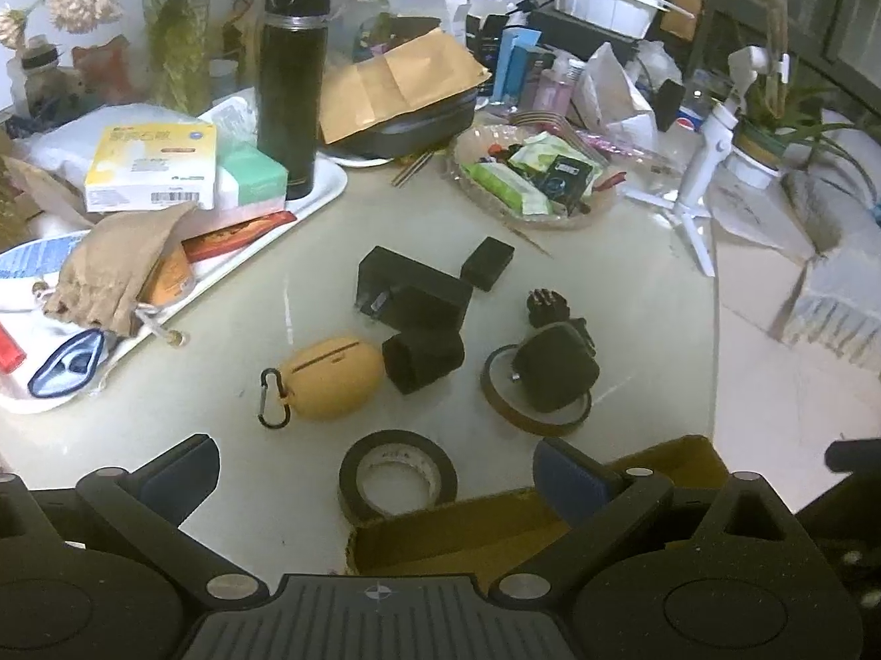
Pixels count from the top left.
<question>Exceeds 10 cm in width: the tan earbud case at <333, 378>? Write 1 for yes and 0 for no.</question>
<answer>0</answer>
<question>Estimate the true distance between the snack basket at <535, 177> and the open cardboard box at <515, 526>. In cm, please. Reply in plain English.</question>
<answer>Straight-line distance, the snack basket at <535, 177> to the open cardboard box at <515, 526>: 46.4 cm.</answer>
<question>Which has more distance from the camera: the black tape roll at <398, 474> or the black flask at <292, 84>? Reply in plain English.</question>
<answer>Given the black flask at <292, 84> and the black tape roll at <398, 474>, the farther one from the lens is the black flask.</answer>
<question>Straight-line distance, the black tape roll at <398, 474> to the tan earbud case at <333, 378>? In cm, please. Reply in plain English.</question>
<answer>The distance from the black tape roll at <398, 474> to the tan earbud case at <333, 378> is 7.5 cm.</answer>
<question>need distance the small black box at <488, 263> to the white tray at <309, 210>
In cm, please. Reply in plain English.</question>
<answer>The distance from the small black box at <488, 263> to the white tray at <309, 210> is 18.3 cm.</answer>
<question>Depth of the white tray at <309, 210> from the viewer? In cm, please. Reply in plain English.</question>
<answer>The distance from the camera to the white tray at <309, 210> comes out to 47.7 cm.</answer>
